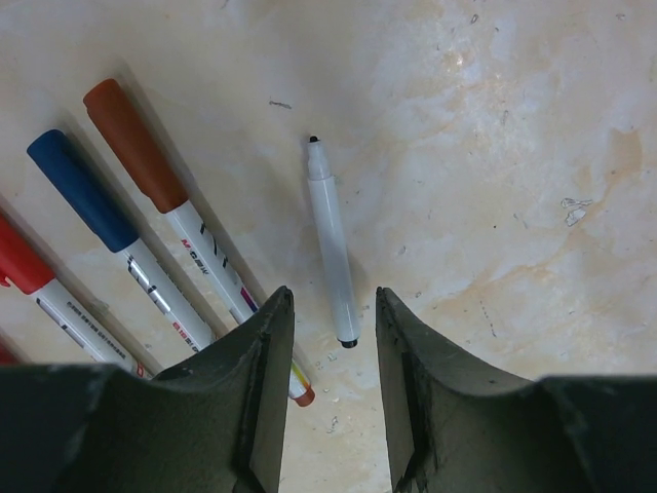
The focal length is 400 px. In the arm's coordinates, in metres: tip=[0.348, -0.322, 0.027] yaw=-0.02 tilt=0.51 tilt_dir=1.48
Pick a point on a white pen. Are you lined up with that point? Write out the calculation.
White pen: at (320, 179)
Where the gripper would land: (335, 286)
Gap right in the image ~ -0.005 m
Gap up in the image ~ 0.044 m
Image right, in the arm's axes = (cos(yaw), sin(yaw)) = (cos(-0.02), sin(-0.02)) = (1.000, -0.020)
Image up, in the arm's axes = (-sin(yaw), cos(yaw)) = (0.020, 1.000)
Move = gap right * image right + gap up * image up = -0.005 * (1.000, -0.020) + 0.044 * (0.020, 1.000) = (-0.004, 0.044) m
New position = tip + move = (0.348, -0.322) + (-0.004, 0.044) = (0.344, -0.278) m
Distance to move = sqrt((-0.004)**2 + 0.044**2) = 0.044 m
Lined up (within 0.02 m)? 0.044 >= 0.02, so no
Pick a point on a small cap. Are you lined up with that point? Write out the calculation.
Small cap: at (306, 400)
Where the gripper would land: (335, 286)
Gap right in the image ~ -0.013 m
Gap up in the image ~ -0.050 m
Image right, in the arm's axes = (cos(yaw), sin(yaw)) = (cos(-0.02), sin(-0.02)) = (1.000, -0.020)
Image up, in the arm's axes = (-sin(yaw), cos(yaw)) = (0.020, 1.000)
Move = gap right * image right + gap up * image up = -0.013 * (1.000, -0.020) + (-0.050) * (0.020, 1.000) = (-0.014, -0.050) m
New position = tip + move = (0.348, -0.322) + (-0.014, -0.050) = (0.334, -0.372) m
Distance to move = sqrt((-0.014)**2 + (-0.050)**2) = 0.052 m
Lined up (within 0.02 m)? 0.052 >= 0.02, so no
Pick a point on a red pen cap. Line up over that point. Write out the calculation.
Red pen cap: at (24, 267)
Where the gripper would land: (335, 286)
Gap right in the image ~ -0.109 m
Gap up in the image ~ 0.017 m
Image right, in the arm's axes = (cos(yaw), sin(yaw)) = (cos(-0.02), sin(-0.02)) = (1.000, -0.020)
Image up, in the arm's axes = (-sin(yaw), cos(yaw)) = (0.020, 1.000)
Move = gap right * image right + gap up * image up = -0.109 * (1.000, -0.020) + 0.017 * (0.020, 1.000) = (-0.109, 0.019) m
New position = tip + move = (0.348, -0.322) + (-0.109, 0.019) = (0.239, -0.303) m
Distance to move = sqrt((-0.109)**2 + 0.019**2) = 0.111 m
Lined up before the move (within 0.02 m)? 0.111 >= 0.02, so no
